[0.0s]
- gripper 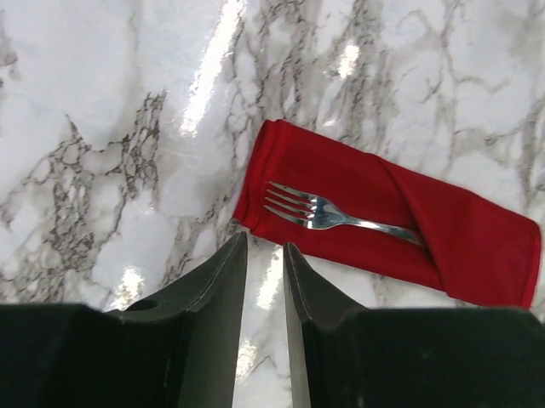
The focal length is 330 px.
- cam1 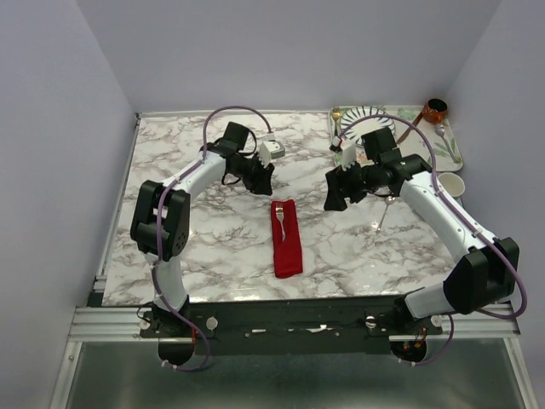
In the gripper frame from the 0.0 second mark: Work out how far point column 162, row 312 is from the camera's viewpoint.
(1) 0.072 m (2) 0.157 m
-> 1
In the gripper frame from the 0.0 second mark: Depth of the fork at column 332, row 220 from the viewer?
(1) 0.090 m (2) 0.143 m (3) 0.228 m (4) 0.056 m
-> 3
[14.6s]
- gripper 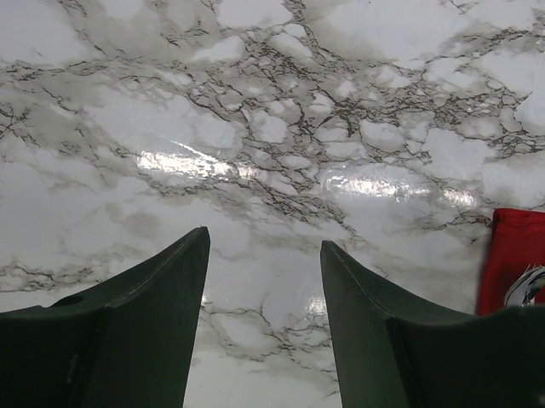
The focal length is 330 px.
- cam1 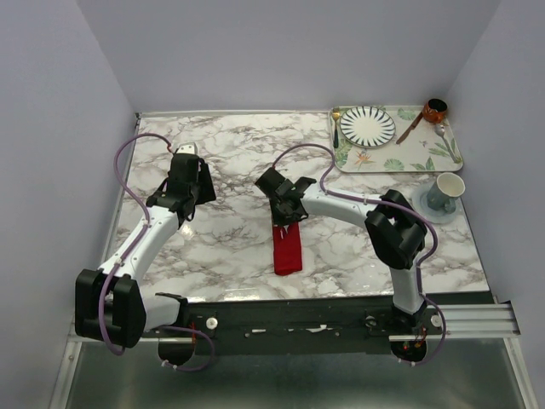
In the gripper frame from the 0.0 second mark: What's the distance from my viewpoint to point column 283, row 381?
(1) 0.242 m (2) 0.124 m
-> 1
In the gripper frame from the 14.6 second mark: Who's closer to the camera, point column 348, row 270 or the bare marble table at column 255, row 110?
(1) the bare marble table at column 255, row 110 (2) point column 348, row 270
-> 2
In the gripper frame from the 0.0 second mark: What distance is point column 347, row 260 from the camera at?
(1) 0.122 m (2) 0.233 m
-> 2
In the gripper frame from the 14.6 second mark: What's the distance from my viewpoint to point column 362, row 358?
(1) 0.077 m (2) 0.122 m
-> 1
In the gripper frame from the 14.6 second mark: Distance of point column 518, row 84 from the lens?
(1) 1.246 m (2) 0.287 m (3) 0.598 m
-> 2
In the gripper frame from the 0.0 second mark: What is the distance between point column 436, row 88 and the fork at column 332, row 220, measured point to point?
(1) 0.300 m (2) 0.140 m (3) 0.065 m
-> 2
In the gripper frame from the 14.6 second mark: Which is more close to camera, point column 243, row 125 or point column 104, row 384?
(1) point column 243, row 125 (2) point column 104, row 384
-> 2
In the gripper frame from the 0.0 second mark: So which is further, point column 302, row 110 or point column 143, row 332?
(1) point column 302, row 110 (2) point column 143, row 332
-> 1
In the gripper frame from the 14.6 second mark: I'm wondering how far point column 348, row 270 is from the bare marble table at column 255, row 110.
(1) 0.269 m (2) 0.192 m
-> 2
